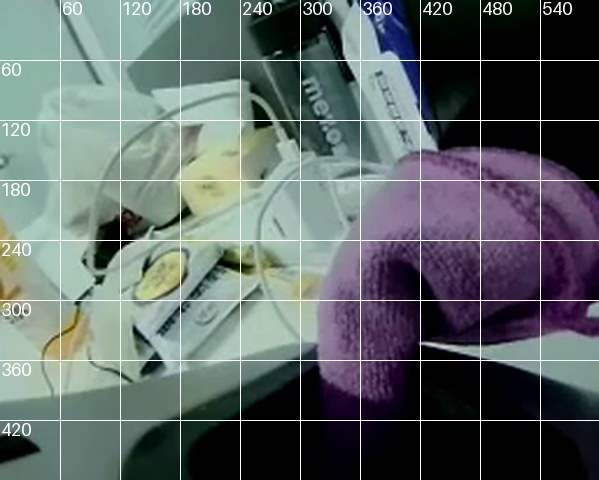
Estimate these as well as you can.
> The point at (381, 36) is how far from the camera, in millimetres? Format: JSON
{"estimate_mm": 199}
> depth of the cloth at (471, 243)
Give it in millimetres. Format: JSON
{"estimate_mm": 73}
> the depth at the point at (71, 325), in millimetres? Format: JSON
{"estimate_mm": 365}
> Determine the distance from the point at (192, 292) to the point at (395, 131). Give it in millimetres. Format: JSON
{"estimate_mm": 213}
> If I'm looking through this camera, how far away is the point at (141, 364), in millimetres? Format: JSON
{"estimate_mm": 283}
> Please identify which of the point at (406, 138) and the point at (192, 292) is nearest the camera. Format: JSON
{"estimate": "point at (406, 138)"}
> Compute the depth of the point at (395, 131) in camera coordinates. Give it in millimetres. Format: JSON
{"estimate_mm": 255}
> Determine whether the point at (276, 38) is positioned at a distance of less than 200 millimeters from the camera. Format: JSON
{"estimate": false}
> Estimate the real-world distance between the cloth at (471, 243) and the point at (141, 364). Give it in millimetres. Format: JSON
{"estimate_mm": 286}
